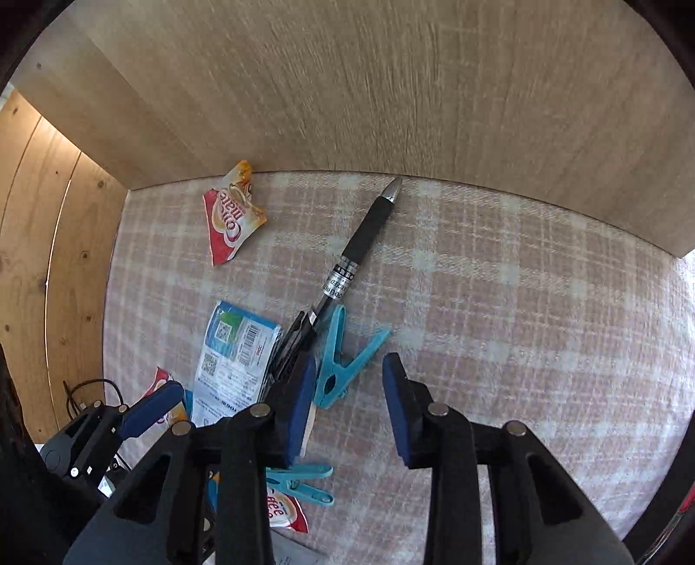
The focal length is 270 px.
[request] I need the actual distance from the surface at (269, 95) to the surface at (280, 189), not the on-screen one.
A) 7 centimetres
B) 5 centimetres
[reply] A) 7 centimetres
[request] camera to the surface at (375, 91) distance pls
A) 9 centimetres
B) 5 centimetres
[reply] A) 9 centimetres
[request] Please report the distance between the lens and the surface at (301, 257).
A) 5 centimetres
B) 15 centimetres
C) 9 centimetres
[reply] B) 15 centimetres
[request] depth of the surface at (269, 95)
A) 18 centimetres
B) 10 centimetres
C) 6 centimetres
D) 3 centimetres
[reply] B) 10 centimetres
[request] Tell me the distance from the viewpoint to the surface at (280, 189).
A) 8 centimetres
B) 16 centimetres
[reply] B) 16 centimetres
